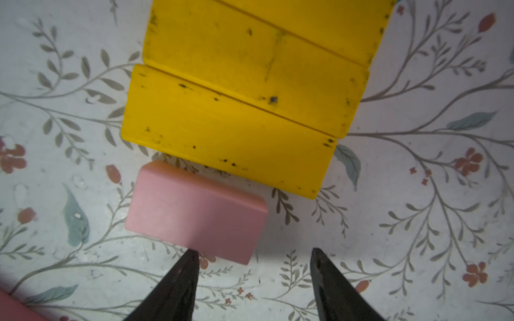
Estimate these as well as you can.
- Tell me how wide the yellow painted rectangular block located at 236,125 is. Answer in inches.
- 1.1 inches
- The yellow painted rectangular block located at 236,125, length end to end (inches)?
- 3.5 inches
